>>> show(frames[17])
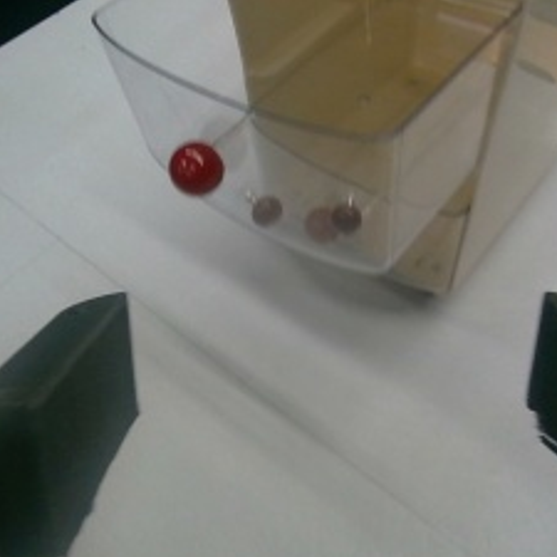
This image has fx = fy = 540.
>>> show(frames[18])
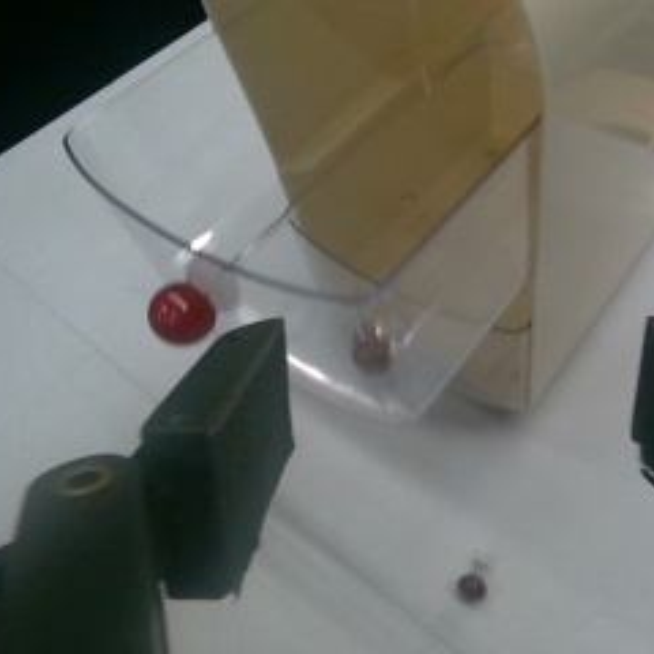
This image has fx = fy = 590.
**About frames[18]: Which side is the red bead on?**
left

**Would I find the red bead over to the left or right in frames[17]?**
left

